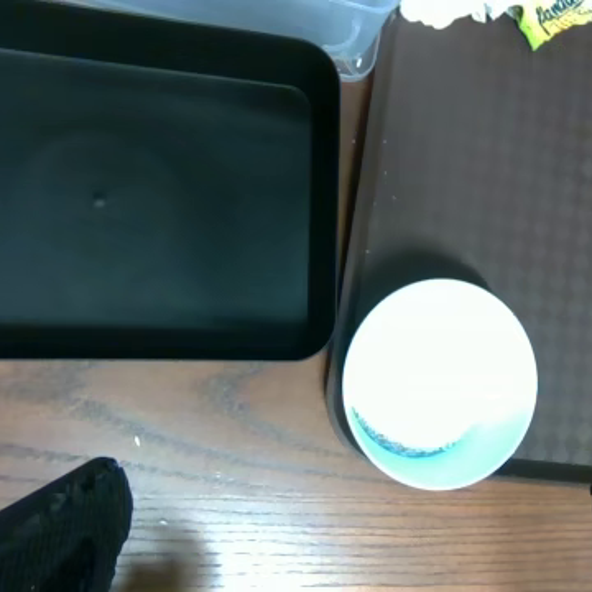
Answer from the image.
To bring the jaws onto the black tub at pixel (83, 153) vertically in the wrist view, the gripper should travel 1.1 cm up.
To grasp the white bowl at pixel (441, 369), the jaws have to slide right.
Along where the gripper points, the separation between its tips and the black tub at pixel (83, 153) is 24.2 cm.
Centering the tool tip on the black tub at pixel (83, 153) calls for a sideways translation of 16.1 cm to the left.
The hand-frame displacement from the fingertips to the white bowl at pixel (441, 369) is 5.3 cm to the right, 12.0 cm down and 21.7 cm forward.
